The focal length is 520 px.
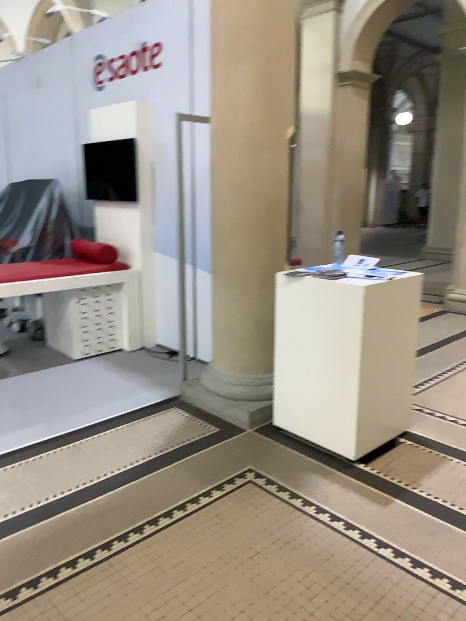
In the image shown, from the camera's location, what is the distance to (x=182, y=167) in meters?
4.28

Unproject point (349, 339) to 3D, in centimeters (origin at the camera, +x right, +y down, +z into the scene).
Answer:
(62, 19, 272)

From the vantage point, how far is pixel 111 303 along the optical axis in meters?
4.65

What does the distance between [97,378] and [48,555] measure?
6.62ft

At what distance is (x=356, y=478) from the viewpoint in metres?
2.65

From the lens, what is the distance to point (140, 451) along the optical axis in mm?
2939

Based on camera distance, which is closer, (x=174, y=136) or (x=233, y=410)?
(x=233, y=410)

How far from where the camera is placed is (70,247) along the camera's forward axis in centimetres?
473

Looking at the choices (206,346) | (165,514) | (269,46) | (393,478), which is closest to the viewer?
(165,514)

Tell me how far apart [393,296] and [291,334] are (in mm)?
618

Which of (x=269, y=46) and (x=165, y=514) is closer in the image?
(x=165, y=514)

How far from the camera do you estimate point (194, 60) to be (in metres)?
3.98

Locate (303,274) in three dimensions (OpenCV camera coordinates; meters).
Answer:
(0.41, -0.17, 2.96)

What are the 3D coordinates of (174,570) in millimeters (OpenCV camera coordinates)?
(-225, 1045, 2020)

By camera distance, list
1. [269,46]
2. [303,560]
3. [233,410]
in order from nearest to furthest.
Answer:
[303,560] → [269,46] → [233,410]

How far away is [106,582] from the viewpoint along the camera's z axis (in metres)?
1.96

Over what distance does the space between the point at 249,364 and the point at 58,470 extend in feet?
4.39

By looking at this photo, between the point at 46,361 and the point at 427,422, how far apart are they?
10.1 ft

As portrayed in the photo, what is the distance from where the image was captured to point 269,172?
3.16 meters

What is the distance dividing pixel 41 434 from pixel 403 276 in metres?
2.31

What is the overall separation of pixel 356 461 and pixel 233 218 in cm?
160

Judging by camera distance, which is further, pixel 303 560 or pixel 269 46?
pixel 269 46

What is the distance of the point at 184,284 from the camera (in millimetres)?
4457
